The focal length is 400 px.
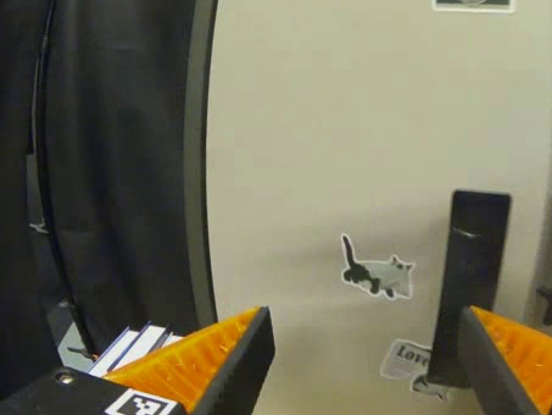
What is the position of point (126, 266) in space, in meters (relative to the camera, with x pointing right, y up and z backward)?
(-0.308, -0.144, -0.750)

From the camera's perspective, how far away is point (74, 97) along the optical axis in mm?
634

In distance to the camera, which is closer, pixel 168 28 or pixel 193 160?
pixel 193 160

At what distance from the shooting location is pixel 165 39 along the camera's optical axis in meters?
0.619

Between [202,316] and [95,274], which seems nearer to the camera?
[202,316]

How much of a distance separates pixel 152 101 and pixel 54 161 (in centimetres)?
24.0

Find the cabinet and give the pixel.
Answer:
(431, 150)

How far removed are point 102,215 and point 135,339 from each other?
28.1 centimetres

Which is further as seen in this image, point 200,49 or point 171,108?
point 171,108

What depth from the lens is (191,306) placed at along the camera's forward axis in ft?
2.592

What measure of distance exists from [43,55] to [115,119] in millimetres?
207

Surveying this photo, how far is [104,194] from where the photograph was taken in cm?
70.1

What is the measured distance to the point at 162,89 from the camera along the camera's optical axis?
65.2cm

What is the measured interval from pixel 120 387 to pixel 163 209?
0.656 meters

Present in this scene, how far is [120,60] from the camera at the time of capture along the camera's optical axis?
0.629 m

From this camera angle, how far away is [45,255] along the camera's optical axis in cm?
72.3

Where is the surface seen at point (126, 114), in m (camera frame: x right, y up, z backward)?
(-0.282, 0.178, -0.661)

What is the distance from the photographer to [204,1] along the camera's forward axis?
0.283 meters
